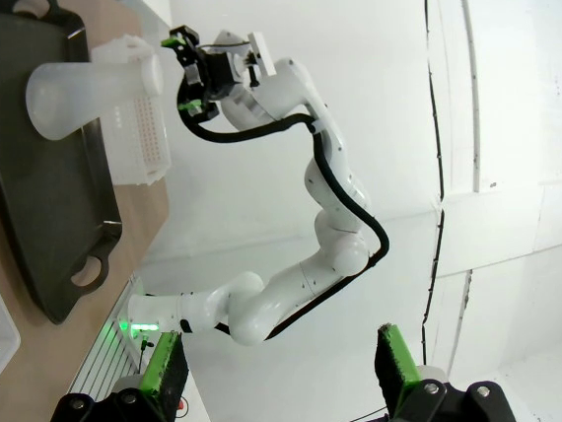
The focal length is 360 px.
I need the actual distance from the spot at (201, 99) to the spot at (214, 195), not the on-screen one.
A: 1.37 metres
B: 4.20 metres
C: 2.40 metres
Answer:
A
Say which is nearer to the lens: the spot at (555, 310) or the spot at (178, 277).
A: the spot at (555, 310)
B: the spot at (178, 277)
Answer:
B
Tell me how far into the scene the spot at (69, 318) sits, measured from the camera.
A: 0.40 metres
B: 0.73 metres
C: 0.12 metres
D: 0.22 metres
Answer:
A
